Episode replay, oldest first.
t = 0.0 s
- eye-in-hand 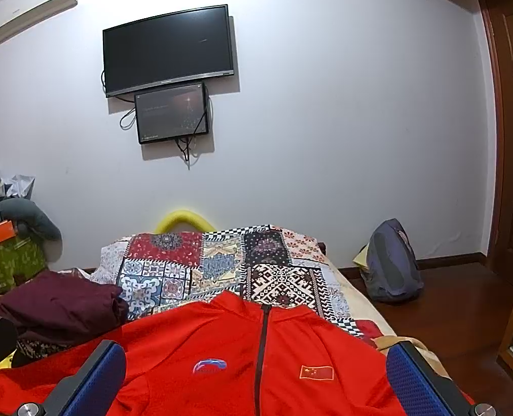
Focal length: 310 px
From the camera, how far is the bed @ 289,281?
2.7 feet

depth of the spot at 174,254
3.2 feet

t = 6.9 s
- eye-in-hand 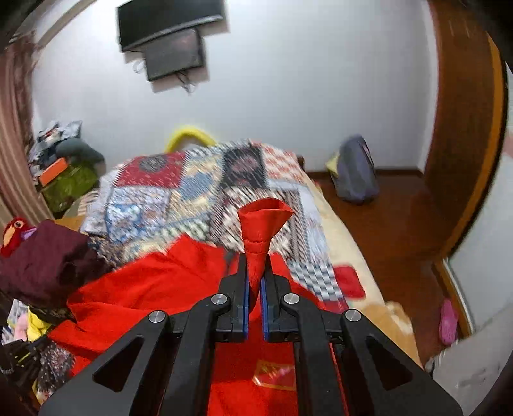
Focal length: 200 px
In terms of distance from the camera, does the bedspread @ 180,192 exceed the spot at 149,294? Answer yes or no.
Yes

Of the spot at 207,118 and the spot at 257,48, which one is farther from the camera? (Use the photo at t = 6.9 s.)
The spot at 207,118

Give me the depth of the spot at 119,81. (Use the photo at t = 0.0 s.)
5.0 feet

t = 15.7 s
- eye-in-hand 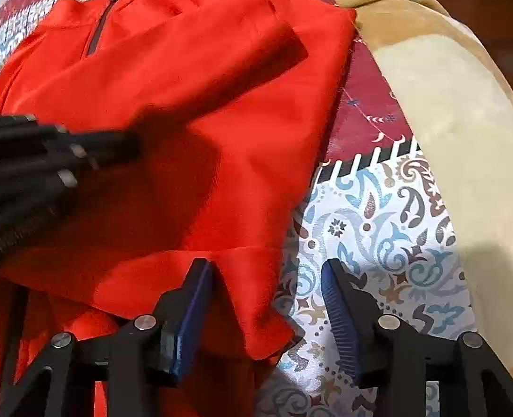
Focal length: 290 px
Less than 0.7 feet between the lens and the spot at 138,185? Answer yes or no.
Yes

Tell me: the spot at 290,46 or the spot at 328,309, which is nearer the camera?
The spot at 328,309

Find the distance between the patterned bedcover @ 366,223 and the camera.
0.4 feet

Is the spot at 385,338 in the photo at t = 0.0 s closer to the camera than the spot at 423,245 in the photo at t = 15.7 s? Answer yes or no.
No

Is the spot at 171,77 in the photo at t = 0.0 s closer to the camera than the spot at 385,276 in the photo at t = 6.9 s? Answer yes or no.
No

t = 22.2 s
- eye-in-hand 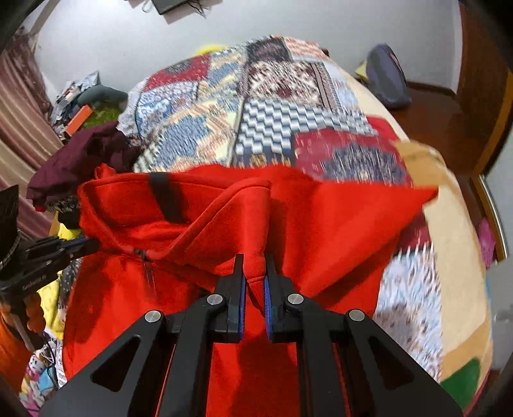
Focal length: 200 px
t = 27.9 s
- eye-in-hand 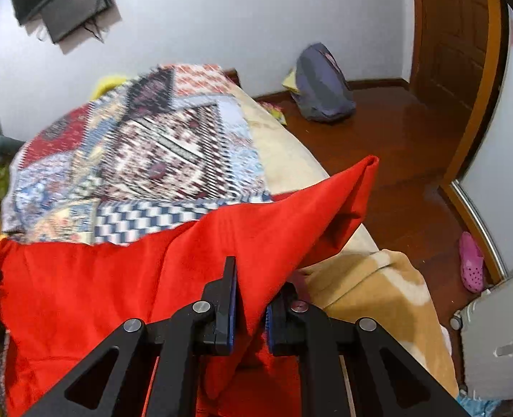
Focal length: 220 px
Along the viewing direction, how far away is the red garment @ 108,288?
0.5 feet

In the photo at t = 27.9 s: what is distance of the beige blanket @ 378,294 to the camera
0.6 feet

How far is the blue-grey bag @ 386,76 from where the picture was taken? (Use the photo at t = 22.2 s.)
2.6 feet

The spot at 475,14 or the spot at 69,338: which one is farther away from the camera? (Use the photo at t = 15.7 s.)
The spot at 475,14

